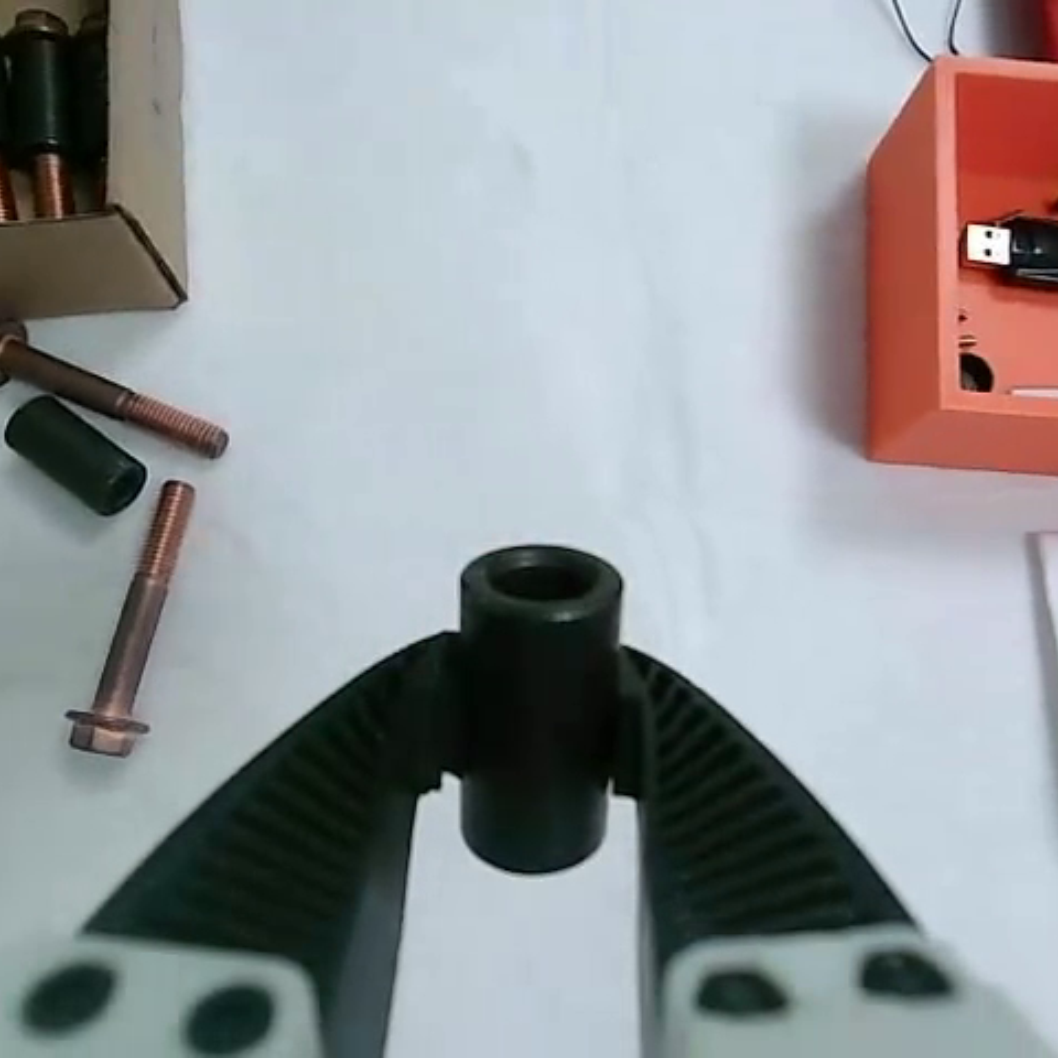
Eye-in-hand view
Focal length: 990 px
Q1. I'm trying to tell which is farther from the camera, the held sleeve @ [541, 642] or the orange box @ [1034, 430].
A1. The orange box.

